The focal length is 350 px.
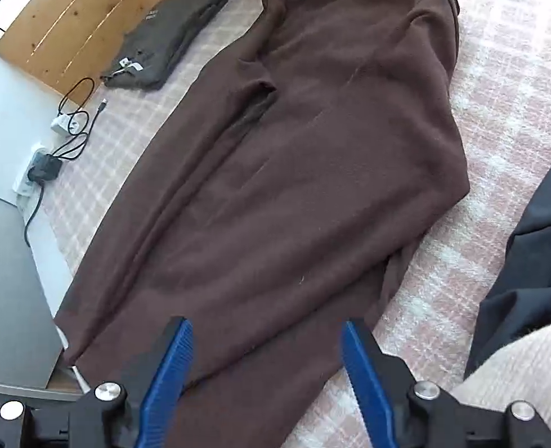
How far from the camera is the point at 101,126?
57.0cm

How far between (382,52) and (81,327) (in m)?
0.442

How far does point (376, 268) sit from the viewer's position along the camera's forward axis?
238mm

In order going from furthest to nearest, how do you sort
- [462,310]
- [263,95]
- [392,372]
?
[263,95], [462,310], [392,372]

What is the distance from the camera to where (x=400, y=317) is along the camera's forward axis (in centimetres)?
22.2

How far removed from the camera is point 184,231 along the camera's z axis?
0.350 meters

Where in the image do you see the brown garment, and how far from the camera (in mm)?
[294,195], 292 mm

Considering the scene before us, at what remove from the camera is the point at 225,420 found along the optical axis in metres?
0.251

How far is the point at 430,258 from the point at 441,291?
2.5 centimetres

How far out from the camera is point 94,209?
18.55 inches

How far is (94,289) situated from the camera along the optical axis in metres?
0.374

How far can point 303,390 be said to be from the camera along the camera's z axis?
0.228m

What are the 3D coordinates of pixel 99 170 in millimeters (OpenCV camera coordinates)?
(-280, -87, 503)

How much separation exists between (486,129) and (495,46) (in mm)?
102

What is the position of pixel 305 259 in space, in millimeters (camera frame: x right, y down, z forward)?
(23, 27, 266)

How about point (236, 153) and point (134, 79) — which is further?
point (134, 79)

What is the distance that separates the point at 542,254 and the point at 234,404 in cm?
24.6

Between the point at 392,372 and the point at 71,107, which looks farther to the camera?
the point at 71,107
